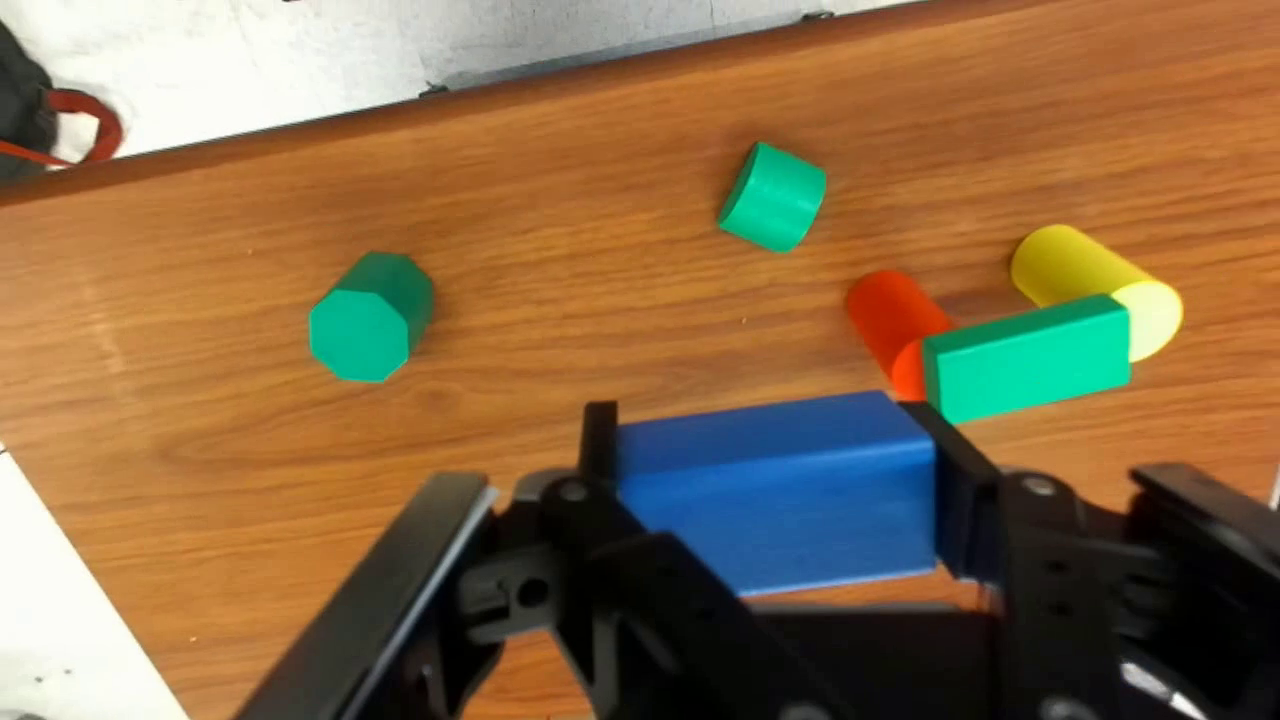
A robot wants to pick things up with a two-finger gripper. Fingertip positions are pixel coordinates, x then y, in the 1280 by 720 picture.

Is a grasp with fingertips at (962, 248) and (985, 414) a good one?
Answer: Yes

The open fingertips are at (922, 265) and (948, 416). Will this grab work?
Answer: Yes

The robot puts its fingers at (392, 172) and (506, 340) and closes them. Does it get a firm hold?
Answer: No

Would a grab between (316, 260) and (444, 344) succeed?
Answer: Yes

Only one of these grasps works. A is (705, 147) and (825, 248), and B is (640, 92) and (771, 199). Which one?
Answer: A

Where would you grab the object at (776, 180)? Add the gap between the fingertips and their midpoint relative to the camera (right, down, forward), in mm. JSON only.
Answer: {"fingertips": [[710, 170], [826, 223]], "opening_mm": 53, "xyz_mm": [51, -66, 292]}

